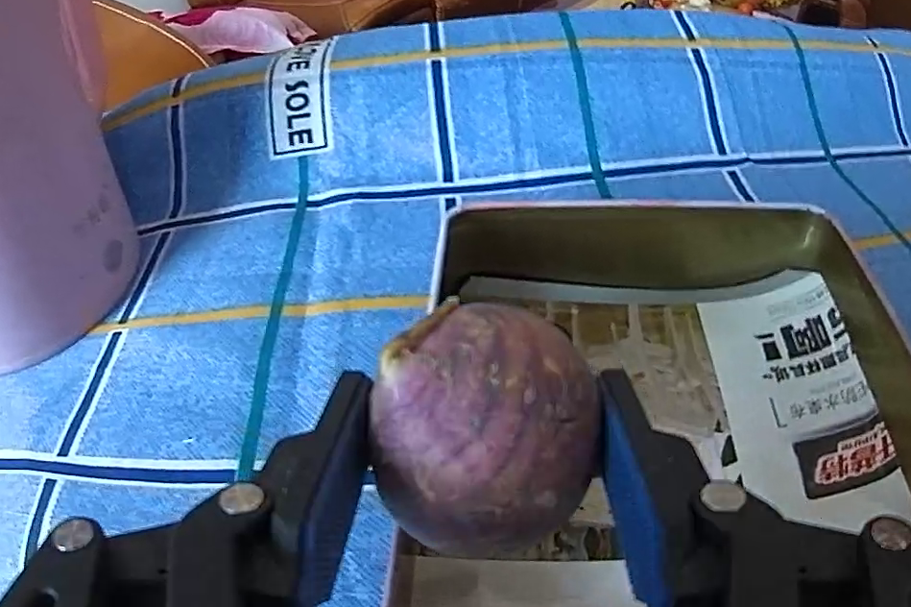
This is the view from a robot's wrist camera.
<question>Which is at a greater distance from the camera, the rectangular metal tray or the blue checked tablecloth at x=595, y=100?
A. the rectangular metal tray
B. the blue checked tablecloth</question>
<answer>B</answer>
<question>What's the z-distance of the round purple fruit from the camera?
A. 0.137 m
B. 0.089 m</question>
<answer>B</answer>
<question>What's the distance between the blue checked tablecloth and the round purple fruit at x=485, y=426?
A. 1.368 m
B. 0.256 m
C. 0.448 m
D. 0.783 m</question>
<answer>B</answer>
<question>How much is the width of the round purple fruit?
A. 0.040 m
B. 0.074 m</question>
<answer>A</answer>
